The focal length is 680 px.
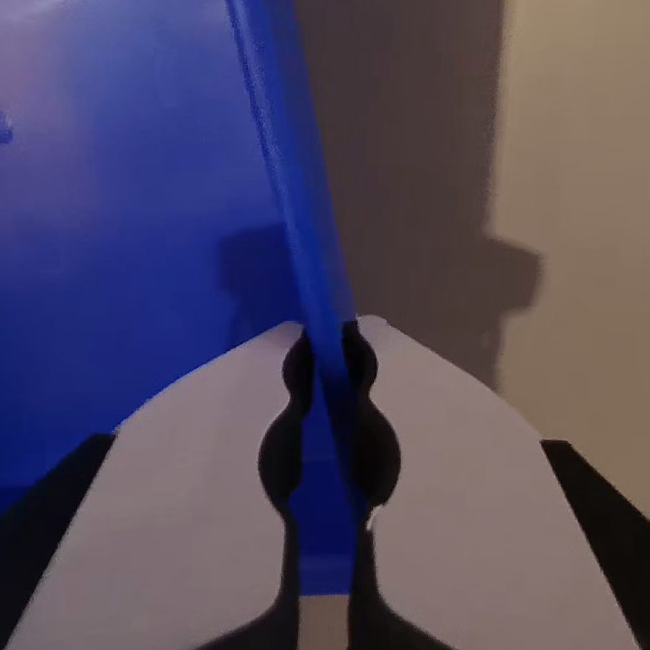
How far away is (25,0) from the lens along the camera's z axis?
0.616ft

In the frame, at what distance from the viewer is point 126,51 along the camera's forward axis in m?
0.19

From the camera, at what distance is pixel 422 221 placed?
0.668 ft

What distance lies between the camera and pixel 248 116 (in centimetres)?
18.9

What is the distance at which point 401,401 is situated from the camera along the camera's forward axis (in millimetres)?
102

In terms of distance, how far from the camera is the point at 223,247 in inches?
8.08

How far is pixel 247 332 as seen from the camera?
213 millimetres
